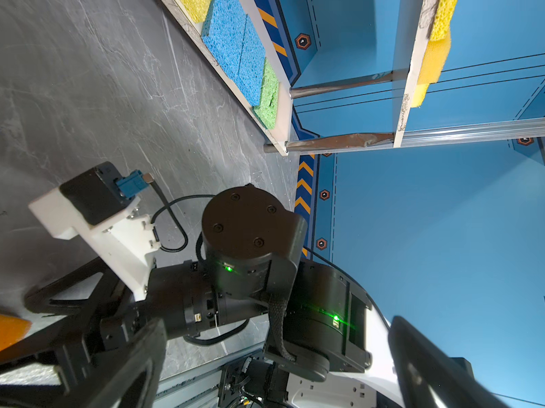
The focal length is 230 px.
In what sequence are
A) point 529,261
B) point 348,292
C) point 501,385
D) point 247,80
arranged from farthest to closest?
point 529,261
point 501,385
point 247,80
point 348,292

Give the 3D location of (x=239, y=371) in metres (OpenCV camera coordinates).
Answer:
(-0.074, 0.351, 0.522)

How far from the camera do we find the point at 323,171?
101.1 centimetres

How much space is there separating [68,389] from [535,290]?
3.318 feet

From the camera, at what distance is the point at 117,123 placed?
0.277 m

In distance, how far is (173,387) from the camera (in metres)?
0.362

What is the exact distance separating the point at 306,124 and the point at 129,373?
96.6cm

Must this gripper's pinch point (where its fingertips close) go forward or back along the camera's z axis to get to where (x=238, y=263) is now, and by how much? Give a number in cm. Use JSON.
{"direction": "forward", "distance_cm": 4.0}

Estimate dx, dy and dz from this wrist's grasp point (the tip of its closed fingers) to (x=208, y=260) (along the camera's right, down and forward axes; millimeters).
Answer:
(-44, -15, 58)

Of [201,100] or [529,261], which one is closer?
[201,100]

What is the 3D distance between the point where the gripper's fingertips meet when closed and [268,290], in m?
0.072

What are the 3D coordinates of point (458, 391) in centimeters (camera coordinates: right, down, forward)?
(5.0, 4.7, 6.1)

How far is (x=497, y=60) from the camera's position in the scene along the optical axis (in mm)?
593

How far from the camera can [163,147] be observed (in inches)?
13.27

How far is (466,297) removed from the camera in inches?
27.22

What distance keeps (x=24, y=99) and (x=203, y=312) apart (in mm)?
232

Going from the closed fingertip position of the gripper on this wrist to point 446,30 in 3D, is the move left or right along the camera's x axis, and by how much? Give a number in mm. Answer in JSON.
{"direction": "right", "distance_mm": 199}

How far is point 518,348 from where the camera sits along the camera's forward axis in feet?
2.021

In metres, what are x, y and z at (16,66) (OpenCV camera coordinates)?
(-0.218, -0.110, 0.199)

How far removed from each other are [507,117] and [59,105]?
1151mm

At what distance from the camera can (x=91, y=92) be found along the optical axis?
0.826 feet

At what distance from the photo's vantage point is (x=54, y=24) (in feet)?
0.726

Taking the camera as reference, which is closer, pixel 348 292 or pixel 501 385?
pixel 348 292

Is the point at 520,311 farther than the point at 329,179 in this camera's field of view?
No

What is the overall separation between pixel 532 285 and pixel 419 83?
0.720 m

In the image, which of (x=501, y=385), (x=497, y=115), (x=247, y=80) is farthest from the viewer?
(x=497, y=115)

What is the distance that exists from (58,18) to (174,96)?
0.470 ft
